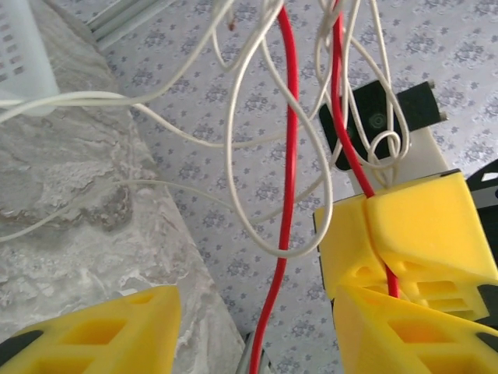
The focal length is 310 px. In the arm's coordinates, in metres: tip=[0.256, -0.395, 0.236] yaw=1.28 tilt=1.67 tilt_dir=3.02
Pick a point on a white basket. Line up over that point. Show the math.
White basket: at (26, 74)
Spot straight below the gripper: (257, 302)
Gap right in the picture ≈ -0.160 m
Gap up in the picture ≈ 0.162 m
Picture right, in the arm's axes = (cos(yaw), sin(yaw)) = (cos(1.28), sin(1.28)) = (0.287, 0.958)
Picture up, in the arm's axes = (-sin(yaw), cos(yaw)) = (-0.958, 0.287)
Move = gap right · picture right + gap up · picture up = -0.160 · (0.287, 0.958) + 0.162 · (-0.958, 0.287) = (-0.201, -0.107) m
Target = tip + move = (0.256, -0.395) + (-0.201, -0.107) = (0.055, -0.502) m
Distance to move = √((-0.201)² + (-0.107)²) = 0.228 m
Lined up before moving (within 0.02 m)? 0.228 ≥ 0.02, so no
